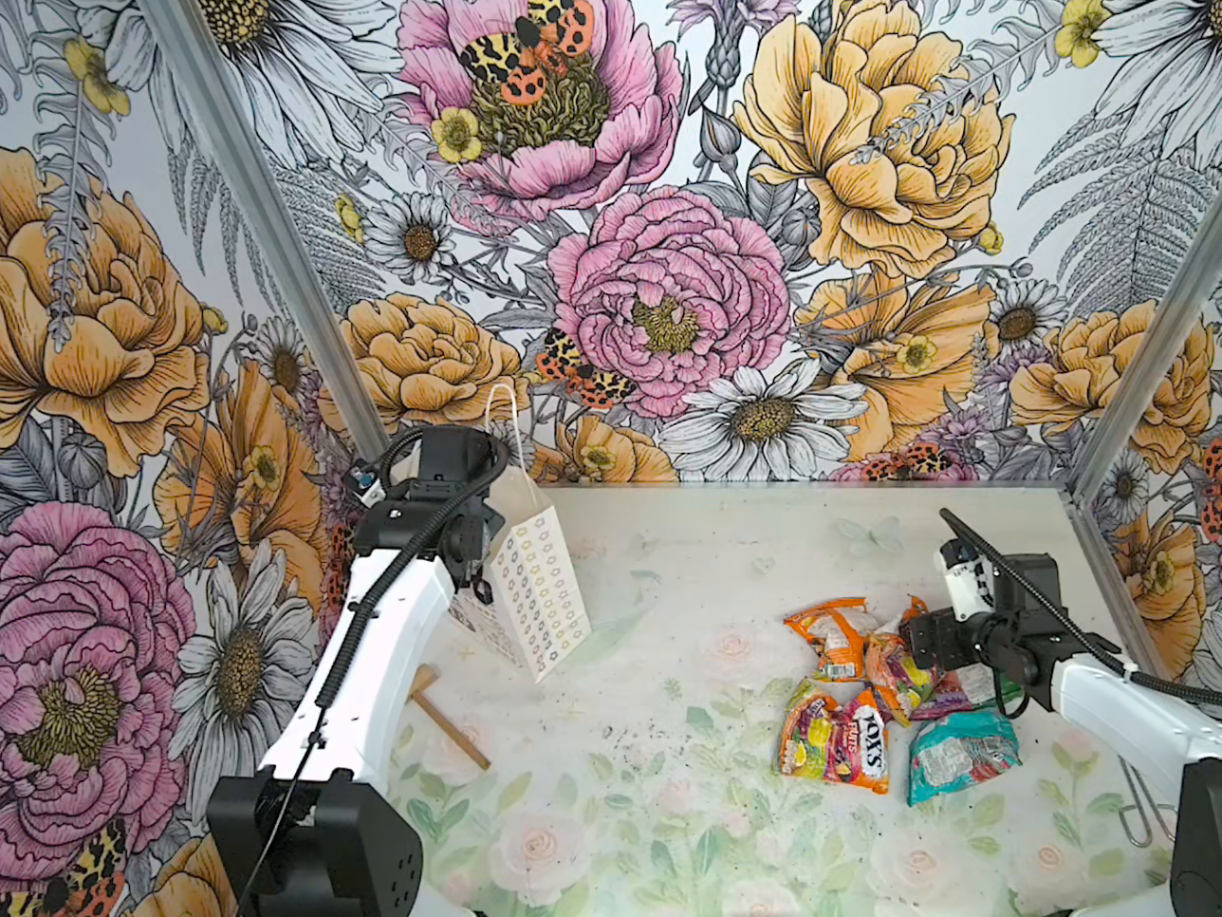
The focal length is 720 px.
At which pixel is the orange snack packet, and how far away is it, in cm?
(840, 630), 98.0 cm
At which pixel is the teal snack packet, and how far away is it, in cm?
(952, 752), 86.5 cm
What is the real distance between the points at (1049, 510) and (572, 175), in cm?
91.4
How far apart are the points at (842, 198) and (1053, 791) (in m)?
0.79
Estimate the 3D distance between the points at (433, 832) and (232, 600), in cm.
36.5
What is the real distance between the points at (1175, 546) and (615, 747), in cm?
84.8
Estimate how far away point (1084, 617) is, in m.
1.07
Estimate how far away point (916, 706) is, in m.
0.92
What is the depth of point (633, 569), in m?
1.13
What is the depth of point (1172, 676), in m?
1.05
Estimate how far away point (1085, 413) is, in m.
1.17
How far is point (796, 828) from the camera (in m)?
0.87
